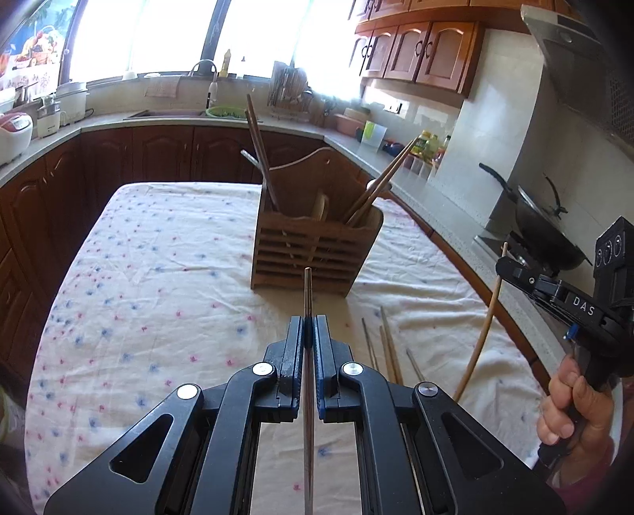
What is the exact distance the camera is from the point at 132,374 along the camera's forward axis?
18.0 centimetres

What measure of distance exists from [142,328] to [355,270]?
0.278 metres

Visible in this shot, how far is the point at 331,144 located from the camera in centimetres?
117.7

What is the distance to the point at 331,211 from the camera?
12.71 inches

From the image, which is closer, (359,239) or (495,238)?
(359,239)

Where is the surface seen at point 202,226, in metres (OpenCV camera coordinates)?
(-0.180, -0.059, 0.402)

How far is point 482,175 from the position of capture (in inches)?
27.82

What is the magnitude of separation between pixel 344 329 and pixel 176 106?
5.837 feet

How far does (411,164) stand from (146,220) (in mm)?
1168

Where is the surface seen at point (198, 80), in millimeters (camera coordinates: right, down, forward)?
(-727, -1231, 1221)

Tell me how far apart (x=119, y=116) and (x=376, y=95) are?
1.889 metres

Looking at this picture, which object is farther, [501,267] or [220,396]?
[501,267]

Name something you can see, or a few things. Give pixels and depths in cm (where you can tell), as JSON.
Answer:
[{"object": "thin metal chopstick", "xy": [308, 293]}, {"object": "slatted wooden utensil holder", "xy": [315, 248], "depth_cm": 29.4}, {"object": "wok", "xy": [547, 234]}, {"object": "kitchen counter", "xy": [436, 198], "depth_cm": 79.8}, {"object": "table", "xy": [159, 285], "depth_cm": 27.8}]

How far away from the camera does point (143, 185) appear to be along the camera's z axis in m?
0.461

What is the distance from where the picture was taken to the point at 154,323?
23.5 centimetres

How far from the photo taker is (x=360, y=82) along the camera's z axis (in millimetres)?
1657

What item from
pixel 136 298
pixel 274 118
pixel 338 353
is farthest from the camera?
pixel 274 118

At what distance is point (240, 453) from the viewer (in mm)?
41
